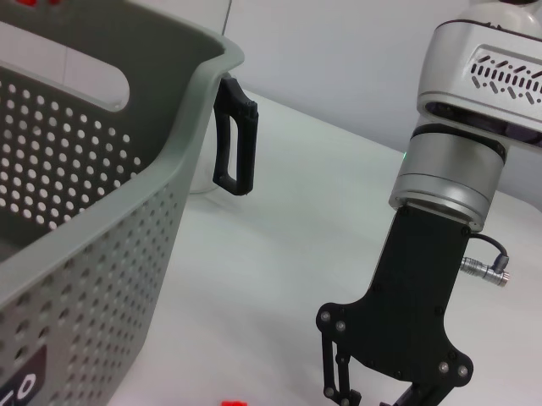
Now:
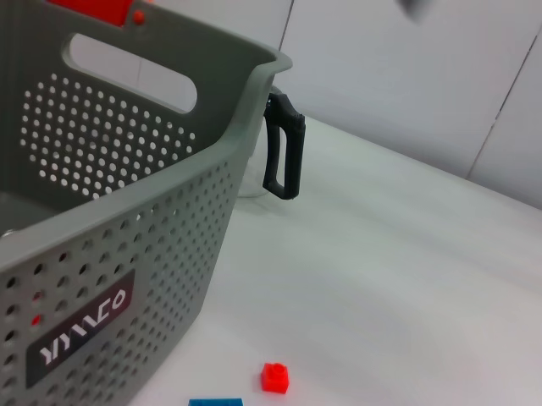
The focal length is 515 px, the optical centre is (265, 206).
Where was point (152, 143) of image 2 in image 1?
[77, 146]
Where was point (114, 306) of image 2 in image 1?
[21, 396]
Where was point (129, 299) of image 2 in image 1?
[41, 379]
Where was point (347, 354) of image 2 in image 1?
[312, 376]
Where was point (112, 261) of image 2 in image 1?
[9, 348]
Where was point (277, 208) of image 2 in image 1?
[229, 203]
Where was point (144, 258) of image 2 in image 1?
[59, 326]
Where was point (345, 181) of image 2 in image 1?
[300, 168]
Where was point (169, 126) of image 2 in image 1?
[98, 126]
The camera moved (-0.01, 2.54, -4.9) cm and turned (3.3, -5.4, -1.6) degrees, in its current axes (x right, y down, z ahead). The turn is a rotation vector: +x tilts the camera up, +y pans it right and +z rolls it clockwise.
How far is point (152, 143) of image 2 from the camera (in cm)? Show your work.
Match in image 1: (77, 146)
Lens distortion: small
Without the rotation = (77, 146) rotated by (-3.3, 5.4, 1.6) degrees = (132, 173)
Disparity in y = 173 - 143 = 30 px
Pixels from centre = 173 - 206 = -33 px
Depth = (focal length · move down - pixels from centre · move ahead) / disparity = (515 · 2.54 - (-33) · (-4.9)) / 30 = (1308.1 - 161.7) / 30 = 1146.4 / 30 = 38.2 cm
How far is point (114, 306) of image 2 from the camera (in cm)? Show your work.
Match in image 1: (21, 396)
Lens distortion: small
Without the rotation = (21, 396) rotated by (-3.3, 5.4, 1.6) degrees = (68, 416)
Disparity in y = 416 - 306 = 110 px
Pixels from centre = 416 - 206 = 210 px
Depth = (focal length · move down - pixels from centre · move ahead) / disparity = (515 · 2.54 - 210 · (-4.9)) / 110 = (1308.1 - (-1029)) / 110 = 2337.1 / 110 = 21.2 cm
